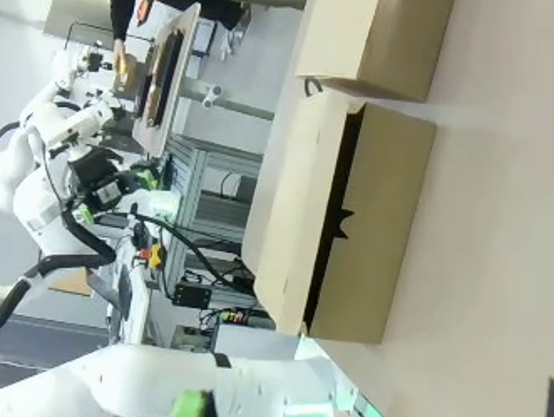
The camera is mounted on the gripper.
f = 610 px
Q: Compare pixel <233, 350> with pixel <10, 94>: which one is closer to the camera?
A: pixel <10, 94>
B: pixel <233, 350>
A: B
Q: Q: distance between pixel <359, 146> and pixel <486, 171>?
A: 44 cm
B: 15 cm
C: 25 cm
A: B
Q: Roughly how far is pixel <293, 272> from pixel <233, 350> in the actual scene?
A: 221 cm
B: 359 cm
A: A
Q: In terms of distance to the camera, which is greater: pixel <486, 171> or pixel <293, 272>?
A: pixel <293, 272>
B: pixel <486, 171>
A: A
